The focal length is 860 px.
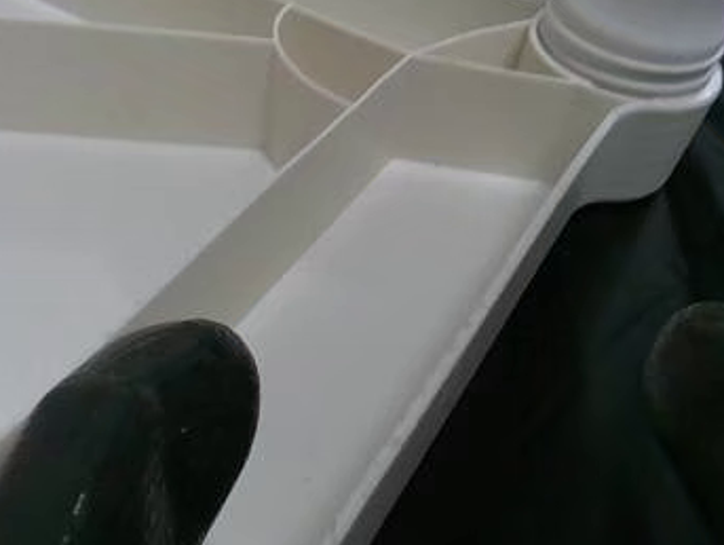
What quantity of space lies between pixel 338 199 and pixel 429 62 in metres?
0.05

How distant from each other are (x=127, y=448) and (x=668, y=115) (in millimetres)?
203

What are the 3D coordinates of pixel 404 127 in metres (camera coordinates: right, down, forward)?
(0.011, -0.038, 0.227)

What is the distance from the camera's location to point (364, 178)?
0.22 metres

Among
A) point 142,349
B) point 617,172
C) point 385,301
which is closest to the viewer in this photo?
point 142,349

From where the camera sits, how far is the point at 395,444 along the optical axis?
140 millimetres

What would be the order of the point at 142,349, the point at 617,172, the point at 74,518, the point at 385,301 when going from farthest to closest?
the point at 617,172 → the point at 385,301 → the point at 142,349 → the point at 74,518

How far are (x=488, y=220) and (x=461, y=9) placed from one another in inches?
3.14

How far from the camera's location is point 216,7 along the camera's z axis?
0.25 m

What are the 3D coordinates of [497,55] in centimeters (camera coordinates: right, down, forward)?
(3.9, -6.2, 24.5)

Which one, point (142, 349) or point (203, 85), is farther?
point (203, 85)

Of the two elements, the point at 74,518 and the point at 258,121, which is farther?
the point at 258,121

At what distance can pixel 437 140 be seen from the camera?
0.23m

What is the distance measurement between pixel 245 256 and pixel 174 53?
0.08 meters

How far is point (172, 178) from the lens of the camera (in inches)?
8.64

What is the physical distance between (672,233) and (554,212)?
2.88 inches

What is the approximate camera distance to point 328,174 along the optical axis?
0.20m

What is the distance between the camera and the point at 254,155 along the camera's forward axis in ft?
0.76

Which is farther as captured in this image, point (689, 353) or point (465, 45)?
point (465, 45)

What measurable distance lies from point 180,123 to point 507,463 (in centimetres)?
12.3

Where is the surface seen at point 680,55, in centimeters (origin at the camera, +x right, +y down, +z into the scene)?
(8.5, -5.8, 22.7)

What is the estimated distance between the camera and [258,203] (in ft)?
0.58

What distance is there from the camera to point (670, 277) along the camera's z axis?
0.780 feet
